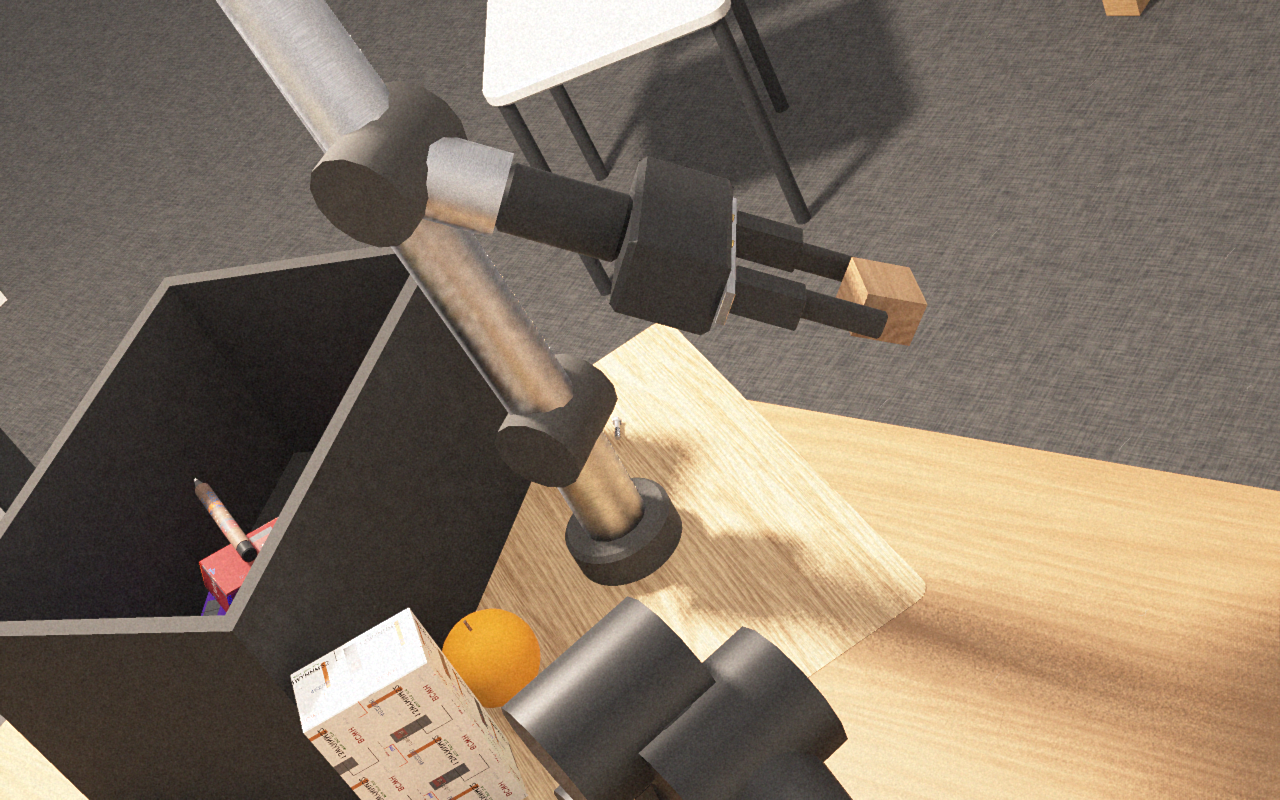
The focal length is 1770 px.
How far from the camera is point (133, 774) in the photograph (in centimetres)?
138.5

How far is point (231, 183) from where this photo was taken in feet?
13.609

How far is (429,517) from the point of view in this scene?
1.382m

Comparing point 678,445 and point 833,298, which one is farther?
point 678,445

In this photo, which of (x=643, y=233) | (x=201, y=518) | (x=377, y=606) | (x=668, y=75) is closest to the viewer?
(x=643, y=233)

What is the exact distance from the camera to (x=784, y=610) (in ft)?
4.250

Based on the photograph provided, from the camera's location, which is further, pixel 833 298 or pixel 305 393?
pixel 305 393

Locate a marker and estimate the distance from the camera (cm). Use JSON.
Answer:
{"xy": [225, 522], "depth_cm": 147.4}

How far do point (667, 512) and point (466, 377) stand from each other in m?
0.206

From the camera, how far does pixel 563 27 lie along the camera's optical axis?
300.3 centimetres

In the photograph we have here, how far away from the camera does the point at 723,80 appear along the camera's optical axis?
358.9 cm

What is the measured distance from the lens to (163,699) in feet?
4.184

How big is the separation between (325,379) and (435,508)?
0.840 ft

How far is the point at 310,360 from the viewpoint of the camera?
157.6 cm

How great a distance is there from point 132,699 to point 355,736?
20.8 centimetres

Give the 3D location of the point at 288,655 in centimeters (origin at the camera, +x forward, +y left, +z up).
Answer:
(122.2, 24.3, -17.7)

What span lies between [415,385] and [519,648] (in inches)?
8.88

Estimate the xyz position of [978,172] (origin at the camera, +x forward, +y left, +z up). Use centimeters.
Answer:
(303.0, -58.0, 39.0)
